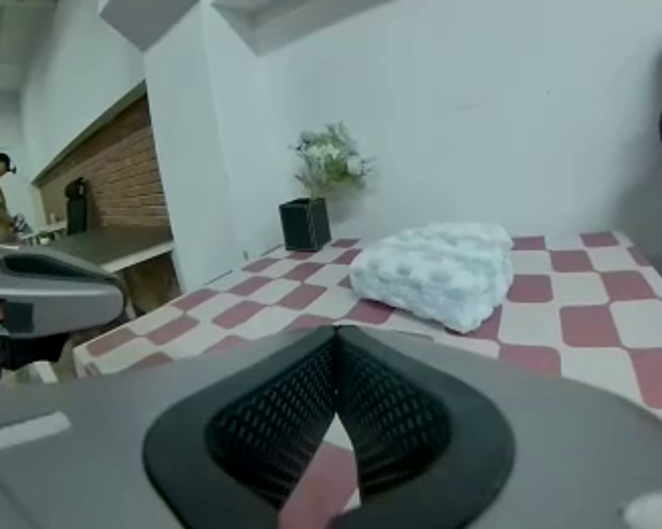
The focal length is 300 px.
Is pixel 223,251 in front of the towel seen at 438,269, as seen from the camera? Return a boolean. false
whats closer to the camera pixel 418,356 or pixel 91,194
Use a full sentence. In the comparison between pixel 418,356 and pixel 91,194, the closer to the camera is pixel 418,356.
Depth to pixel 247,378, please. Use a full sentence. The camera sees pixel 247,378 at a depth of 7.8 cm.
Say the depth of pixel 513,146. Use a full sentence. From the lens, pixel 513,146 is about 55.2 cm away.
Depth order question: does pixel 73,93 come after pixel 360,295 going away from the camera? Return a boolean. true
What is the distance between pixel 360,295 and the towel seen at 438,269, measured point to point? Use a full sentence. The direct distance between pixel 360,295 and the towel seen at 438,269 works out to 16.7 cm.
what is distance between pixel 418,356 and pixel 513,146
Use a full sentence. distance from pixel 418,356 to pixel 513,146 is roughly 64.2 cm
